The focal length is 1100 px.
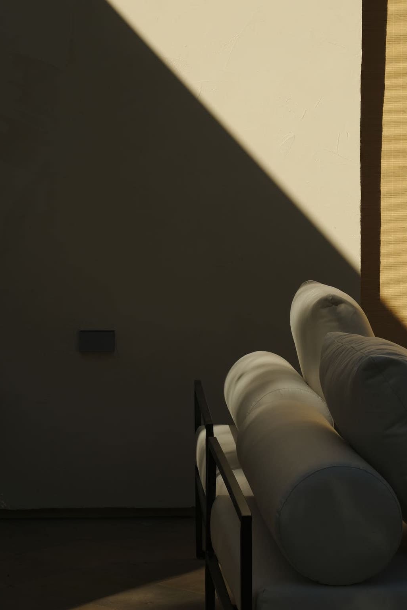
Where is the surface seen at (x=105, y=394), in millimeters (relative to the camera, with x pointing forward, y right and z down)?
(4869, -436, 397)

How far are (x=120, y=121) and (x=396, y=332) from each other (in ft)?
5.08

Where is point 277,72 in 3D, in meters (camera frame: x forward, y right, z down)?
(4.77, 0.32, -1.01)

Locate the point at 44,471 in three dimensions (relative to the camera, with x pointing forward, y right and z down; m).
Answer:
(4.88, -0.70, 0.74)

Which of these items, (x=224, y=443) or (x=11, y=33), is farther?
(x=11, y=33)

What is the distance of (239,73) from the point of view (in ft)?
15.6

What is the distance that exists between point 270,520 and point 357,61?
3063 millimetres

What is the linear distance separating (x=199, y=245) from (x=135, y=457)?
0.98m

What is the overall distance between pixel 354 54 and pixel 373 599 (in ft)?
10.3

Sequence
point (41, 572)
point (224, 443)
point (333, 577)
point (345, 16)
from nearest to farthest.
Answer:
1. point (333, 577)
2. point (224, 443)
3. point (41, 572)
4. point (345, 16)

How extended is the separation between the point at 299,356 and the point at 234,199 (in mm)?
1718

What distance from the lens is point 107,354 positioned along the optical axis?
191 inches

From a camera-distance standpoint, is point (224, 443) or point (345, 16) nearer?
point (224, 443)

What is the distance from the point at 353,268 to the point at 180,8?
1370mm

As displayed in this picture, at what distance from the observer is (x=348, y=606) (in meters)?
2.11

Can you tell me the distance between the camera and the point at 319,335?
302 cm

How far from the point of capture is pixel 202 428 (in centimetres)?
333

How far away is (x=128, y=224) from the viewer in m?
4.82

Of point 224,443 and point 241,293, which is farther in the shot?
point 241,293

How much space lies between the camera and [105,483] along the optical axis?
193 inches

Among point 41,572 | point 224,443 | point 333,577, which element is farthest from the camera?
point 41,572

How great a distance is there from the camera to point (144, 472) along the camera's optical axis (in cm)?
490

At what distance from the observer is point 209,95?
15.7 ft
